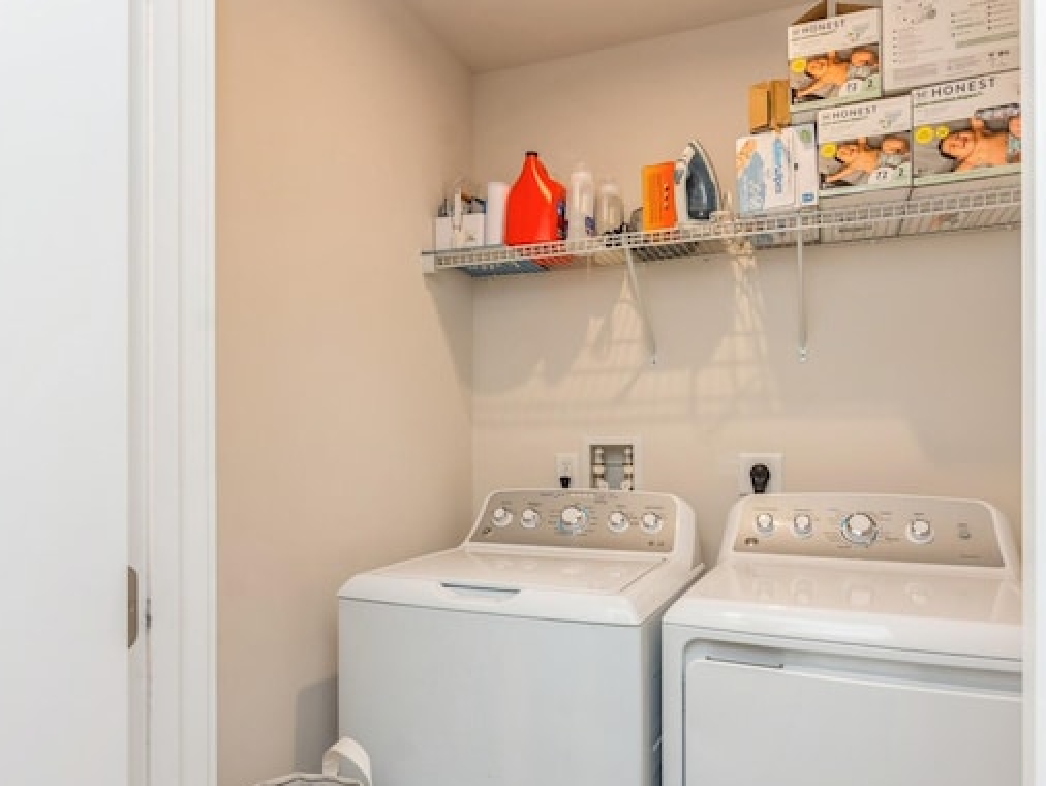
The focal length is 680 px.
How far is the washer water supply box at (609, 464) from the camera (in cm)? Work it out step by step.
Endpoints: (586, 463), (639, 464)
True span ≈ 16.4 cm
Apparent span = √((639 - 586)² + (464 - 463)²) = 53 px
Depth = focal length · true span / apparent span = 680 · 16.4 / 53 = 210.4 cm
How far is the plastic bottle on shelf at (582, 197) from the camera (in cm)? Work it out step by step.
Endpoints: (581, 163), (580, 240)
True span ≈ 21.9 cm
Apparent span = √((581 - 580)² + (240 - 163)²) = 77 px
Depth = focal length · true span / apparent span = 680 · 21.9 / 77 = 193.4 cm
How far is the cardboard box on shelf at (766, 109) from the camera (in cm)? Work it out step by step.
Endpoints: (768, 79), (768, 130)
True span ≈ 12.2 cm
Apparent span = 130 - 79 = 51 px
Depth = focal length · true span / apparent span = 680 · 12.2 / 51 = 162.7 cm
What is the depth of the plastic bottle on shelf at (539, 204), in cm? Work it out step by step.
Endpoints: (534, 151), (531, 245)
True span ≈ 26.4 cm
Apparent span = √((534 - 531)² + (245 - 151)²) = 94 px
Depth = focal length · true span / apparent span = 680 · 26.4 / 94 = 191.0 cm
